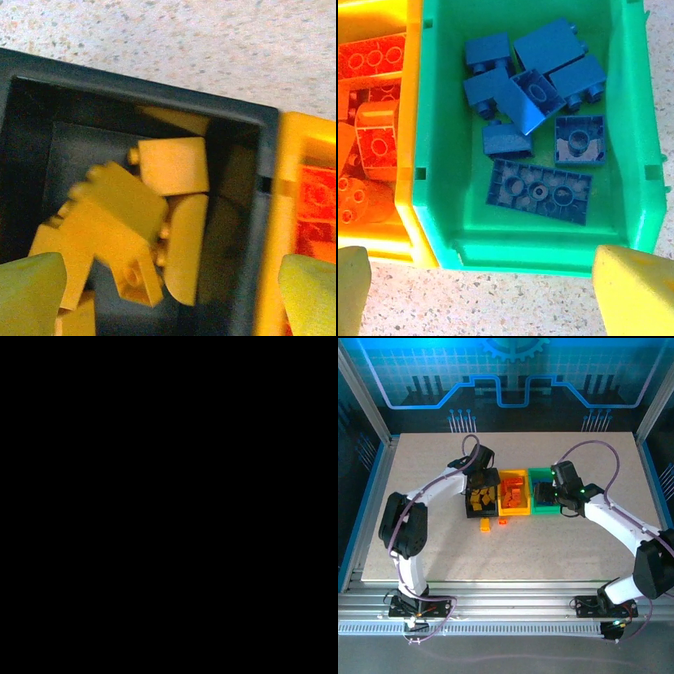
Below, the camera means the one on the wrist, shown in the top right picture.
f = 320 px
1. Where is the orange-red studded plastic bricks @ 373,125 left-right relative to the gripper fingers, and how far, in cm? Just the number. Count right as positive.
-7.5
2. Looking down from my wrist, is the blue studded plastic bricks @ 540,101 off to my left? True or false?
false
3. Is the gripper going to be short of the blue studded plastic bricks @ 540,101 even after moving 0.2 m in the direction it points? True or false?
false
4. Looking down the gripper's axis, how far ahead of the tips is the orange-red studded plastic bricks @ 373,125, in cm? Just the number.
14.1
